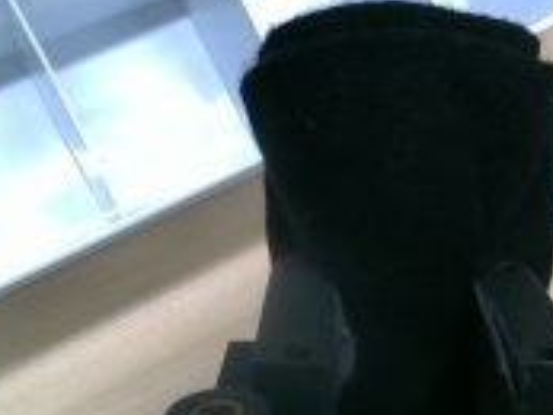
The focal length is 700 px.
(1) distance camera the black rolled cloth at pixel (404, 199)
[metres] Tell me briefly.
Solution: That's 0.091 meters.
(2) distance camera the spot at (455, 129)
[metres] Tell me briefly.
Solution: That's 0.089 meters.
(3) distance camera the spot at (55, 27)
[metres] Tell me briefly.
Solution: That's 0.247 meters.
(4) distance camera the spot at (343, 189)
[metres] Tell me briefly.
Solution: That's 0.092 meters.
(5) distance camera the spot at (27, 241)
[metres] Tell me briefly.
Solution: That's 0.243 meters.
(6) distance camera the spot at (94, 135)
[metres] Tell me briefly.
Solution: That's 0.254 meters.
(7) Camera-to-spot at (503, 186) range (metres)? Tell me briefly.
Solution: Close to 0.094 meters.
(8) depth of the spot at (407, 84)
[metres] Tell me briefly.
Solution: I'd say 0.087 meters.
